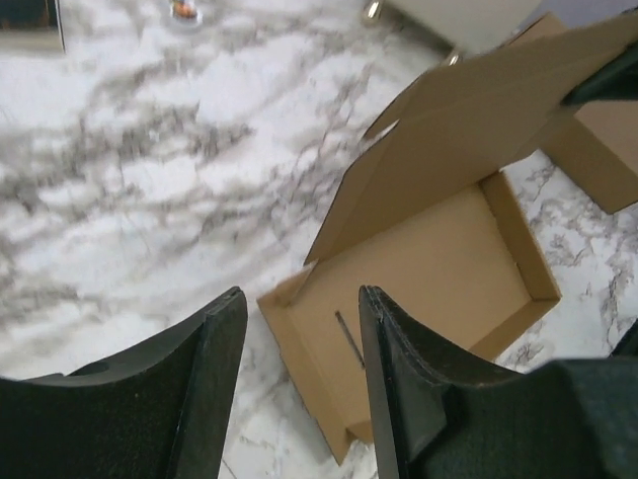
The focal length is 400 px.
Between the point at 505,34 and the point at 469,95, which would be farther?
the point at 505,34

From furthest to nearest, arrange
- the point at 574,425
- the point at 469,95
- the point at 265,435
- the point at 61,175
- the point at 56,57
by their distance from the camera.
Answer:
the point at 56,57, the point at 61,175, the point at 265,435, the point at 469,95, the point at 574,425

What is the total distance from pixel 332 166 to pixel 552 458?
37.2cm

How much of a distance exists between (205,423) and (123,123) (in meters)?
0.311

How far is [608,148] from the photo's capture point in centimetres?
48.2

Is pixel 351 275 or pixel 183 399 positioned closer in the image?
pixel 183 399

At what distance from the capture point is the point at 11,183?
28.2 centimetres

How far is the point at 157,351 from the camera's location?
0.084 meters

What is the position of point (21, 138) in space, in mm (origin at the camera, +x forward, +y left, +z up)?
(298, 224, 76)

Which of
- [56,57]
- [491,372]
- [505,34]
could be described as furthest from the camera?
[505,34]

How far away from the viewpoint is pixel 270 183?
35.9cm

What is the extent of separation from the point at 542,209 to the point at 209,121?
0.400 metres

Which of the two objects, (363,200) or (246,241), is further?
(246,241)

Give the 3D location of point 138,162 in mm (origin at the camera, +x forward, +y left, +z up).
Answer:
(323, 147, 62)

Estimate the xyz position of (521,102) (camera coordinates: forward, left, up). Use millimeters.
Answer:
(227, -116, 79)

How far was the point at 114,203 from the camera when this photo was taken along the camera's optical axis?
0.991 ft

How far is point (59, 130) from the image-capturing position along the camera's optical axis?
31.1 centimetres

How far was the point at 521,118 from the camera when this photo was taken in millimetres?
254

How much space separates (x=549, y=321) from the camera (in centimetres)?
40.8

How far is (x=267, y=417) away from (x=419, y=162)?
0.198 m

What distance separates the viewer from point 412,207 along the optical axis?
0.998 ft

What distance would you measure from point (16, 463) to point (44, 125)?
343mm

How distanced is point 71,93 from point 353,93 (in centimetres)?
27.8
